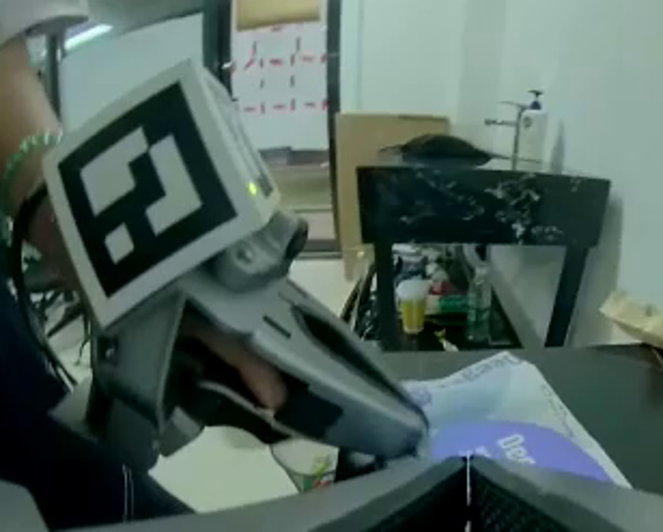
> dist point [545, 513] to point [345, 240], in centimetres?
~193.8 centimetres
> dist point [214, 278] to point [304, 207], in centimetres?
~223.9 centimetres
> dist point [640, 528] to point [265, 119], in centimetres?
~238.5 centimetres
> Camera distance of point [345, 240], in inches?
Looks like 77.8 inches.
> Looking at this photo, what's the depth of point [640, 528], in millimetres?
The depth is 32 millimetres.
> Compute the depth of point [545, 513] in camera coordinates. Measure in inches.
It's 1.9 inches away.
